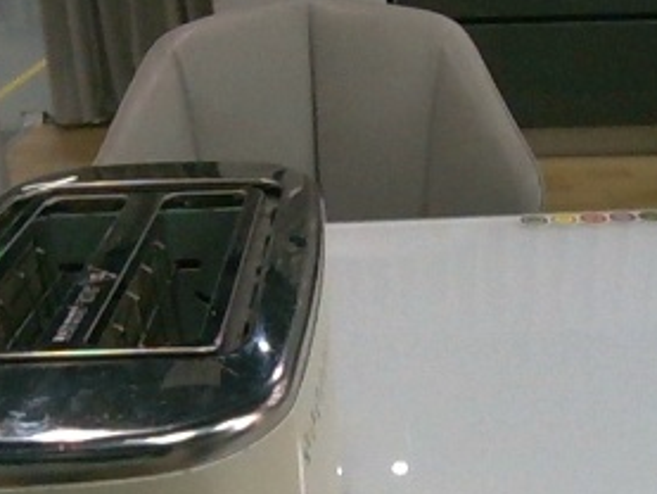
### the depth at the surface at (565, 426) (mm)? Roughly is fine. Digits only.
578

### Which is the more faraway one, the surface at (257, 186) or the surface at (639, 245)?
surface at (639, 245)

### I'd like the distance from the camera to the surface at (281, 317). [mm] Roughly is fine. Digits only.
316

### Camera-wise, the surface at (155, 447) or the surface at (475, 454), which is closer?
surface at (155, 447)

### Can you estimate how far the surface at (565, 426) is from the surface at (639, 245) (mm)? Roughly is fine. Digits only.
298

